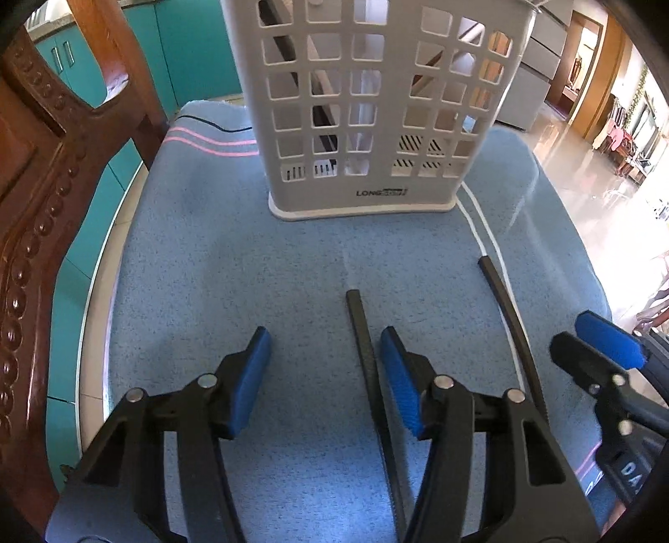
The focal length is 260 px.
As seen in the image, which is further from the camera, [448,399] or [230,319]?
[230,319]

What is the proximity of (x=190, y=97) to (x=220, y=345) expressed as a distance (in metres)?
1.477

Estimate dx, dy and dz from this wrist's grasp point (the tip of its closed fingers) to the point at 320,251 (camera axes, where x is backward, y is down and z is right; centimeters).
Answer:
(-1.4, -4.5, -0.2)

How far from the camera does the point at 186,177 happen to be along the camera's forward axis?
0.168 metres

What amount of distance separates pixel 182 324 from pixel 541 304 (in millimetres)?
223

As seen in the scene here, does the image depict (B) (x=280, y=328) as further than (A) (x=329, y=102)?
Yes

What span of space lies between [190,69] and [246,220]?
1370 mm

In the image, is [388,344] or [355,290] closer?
[388,344]

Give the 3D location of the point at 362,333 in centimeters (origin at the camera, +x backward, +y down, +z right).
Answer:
(-12.0, 3.1, 1.8)

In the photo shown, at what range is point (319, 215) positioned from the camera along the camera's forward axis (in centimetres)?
15.4

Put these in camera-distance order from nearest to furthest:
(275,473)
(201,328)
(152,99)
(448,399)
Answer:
(448,399) < (275,473) < (201,328) < (152,99)

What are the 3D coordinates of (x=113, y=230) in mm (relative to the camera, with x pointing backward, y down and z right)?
(-653, -132, -726)

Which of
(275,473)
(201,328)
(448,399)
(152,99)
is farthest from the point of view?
(152,99)

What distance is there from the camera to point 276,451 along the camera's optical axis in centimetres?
9.2

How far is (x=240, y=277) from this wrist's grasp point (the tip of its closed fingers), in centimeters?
5.5

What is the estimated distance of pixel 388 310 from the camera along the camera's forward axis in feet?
0.420

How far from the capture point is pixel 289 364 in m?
0.113

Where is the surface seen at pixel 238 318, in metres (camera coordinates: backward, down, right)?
(-0.123, 0.025, -0.044)

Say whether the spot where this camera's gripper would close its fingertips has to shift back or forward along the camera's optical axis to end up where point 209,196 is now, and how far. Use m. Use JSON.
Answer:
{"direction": "forward", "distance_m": 0.033}

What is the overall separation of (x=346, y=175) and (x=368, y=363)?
0.098 meters

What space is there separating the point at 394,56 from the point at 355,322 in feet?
0.393

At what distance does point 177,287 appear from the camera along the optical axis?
12.5cm

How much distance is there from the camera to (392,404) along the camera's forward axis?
0.341 ft

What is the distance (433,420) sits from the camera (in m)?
0.060

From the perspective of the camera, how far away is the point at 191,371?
10.4 centimetres

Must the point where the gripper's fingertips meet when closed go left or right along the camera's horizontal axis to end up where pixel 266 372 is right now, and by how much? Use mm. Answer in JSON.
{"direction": "left", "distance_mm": 27}

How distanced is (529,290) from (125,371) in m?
0.251
